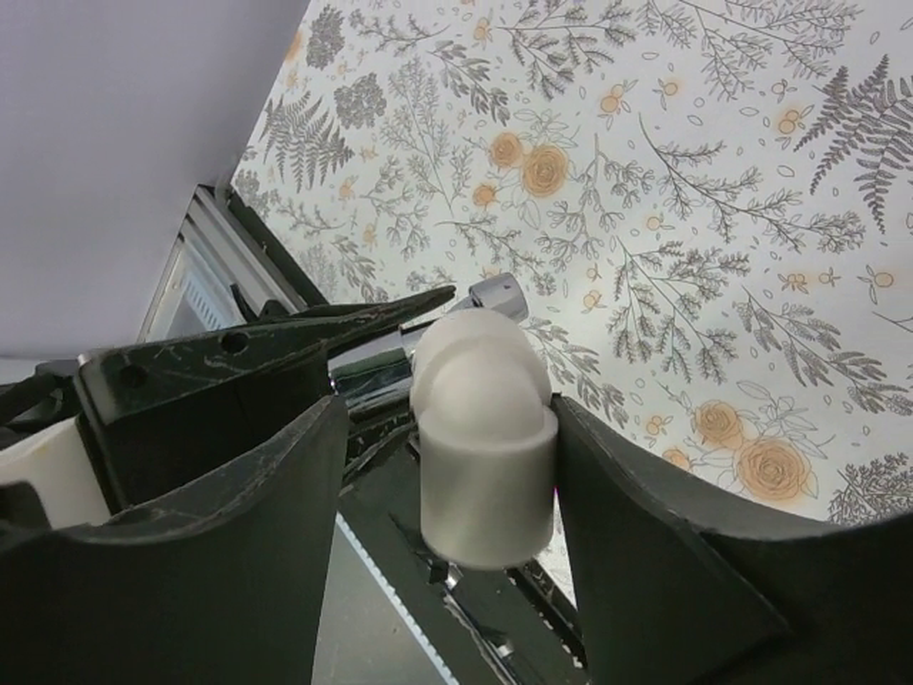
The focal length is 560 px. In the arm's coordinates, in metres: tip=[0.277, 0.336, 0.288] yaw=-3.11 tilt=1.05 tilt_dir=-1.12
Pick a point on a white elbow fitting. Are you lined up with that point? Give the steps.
White elbow fitting: pixel (487, 420)
Spot straight below the gripper: (687, 379)
Error right in the image ≈ 0.019 m (measured parallel to the ground, though from here the point appears left of the landing spot)
Error up in the image ≈ -0.001 m
Image right, in the arm's axes = (cos(yaw), sin(yaw)) = (cos(-3.11), sin(-3.11)) = (-1.000, -0.032)
Image up, in the arm's axes = (-sin(yaw), cos(yaw)) = (0.032, -1.000)
Move = error right * image right + error up * image up = 0.019 * (-1.000, -0.032) + (-0.001) * (0.032, -1.000) = (-0.019, 0.000) m
New position = tip + move = (0.277, 0.336) + (-0.019, 0.000) = (0.258, 0.336) m
Distance to move = sqrt((-0.019)^2 + 0.000^2) = 0.019 m
Lined up (within 0.02 m)? 0.019 < 0.02, so yes
